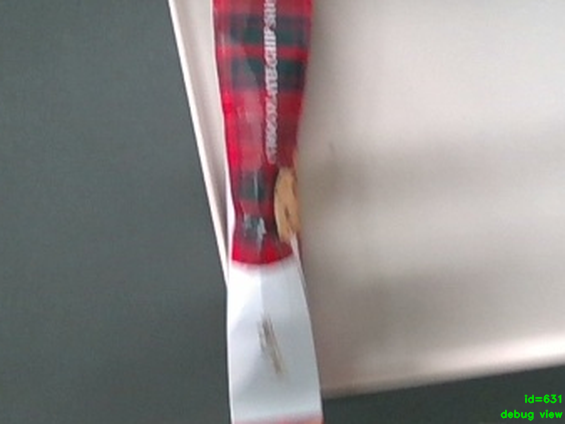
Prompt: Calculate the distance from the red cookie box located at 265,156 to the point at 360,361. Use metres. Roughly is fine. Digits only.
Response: 0.14

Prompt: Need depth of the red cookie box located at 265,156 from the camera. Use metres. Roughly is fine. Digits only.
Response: 0.30

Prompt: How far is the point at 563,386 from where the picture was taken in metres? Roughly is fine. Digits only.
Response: 0.36

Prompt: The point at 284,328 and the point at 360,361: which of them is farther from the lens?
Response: point at 360,361

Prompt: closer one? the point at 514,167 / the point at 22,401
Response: point at 514,167

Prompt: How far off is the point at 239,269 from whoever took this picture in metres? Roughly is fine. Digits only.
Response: 0.31

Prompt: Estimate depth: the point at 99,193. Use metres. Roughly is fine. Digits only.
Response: 0.36

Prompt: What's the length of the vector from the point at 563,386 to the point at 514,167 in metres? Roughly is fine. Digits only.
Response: 0.13

